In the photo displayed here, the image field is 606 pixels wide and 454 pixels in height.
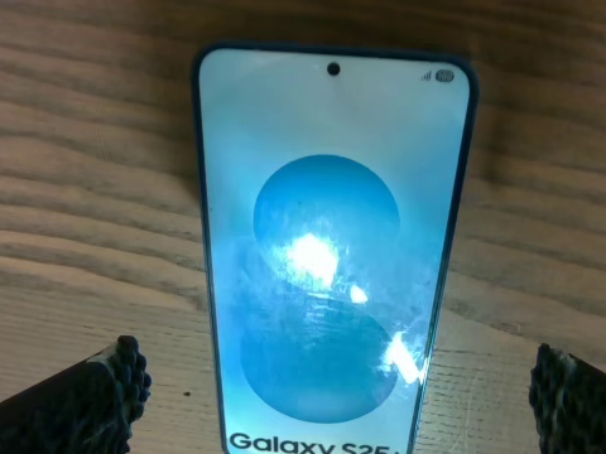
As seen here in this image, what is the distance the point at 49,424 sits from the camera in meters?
0.070

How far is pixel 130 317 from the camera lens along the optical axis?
15.4cm

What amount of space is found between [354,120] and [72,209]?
96 mm

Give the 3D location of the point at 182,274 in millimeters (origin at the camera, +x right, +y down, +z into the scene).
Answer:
(-41, 16, 144)

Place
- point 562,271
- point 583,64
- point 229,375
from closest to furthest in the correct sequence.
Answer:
point 583,64 < point 562,271 < point 229,375

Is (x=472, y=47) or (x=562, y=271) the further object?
(x=562, y=271)

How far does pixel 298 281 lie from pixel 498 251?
0.065 meters

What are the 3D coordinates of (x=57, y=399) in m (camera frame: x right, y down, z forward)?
(-0.041, 0.029, 0.073)

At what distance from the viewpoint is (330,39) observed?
109mm

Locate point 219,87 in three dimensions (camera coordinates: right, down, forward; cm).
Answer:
(-2.2, -3.7, 11.0)

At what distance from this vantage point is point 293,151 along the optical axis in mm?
114

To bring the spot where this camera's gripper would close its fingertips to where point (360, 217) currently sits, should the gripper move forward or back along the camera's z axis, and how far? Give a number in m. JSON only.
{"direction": "forward", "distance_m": 0.024}

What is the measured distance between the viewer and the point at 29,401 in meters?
0.072

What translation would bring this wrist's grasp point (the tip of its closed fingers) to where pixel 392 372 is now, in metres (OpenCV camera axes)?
(0.023, 0.017, 0.045)

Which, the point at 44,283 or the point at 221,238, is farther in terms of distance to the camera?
the point at 44,283

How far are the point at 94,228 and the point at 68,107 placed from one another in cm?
3.9

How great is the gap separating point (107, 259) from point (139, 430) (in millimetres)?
81

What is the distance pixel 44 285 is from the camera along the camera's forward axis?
0.502 feet

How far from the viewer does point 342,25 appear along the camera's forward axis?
10.8 cm

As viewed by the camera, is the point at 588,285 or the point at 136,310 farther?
the point at 136,310

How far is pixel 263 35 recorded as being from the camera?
0.111 metres

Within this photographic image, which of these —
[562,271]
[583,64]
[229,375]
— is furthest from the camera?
[229,375]

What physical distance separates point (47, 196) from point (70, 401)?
8.6 cm

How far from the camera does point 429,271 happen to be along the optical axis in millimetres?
123

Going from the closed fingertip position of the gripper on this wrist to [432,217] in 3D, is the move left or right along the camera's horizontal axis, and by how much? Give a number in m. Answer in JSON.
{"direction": "right", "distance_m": 0.029}

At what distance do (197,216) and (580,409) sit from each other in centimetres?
11.3

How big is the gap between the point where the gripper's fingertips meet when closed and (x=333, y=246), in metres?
0.040
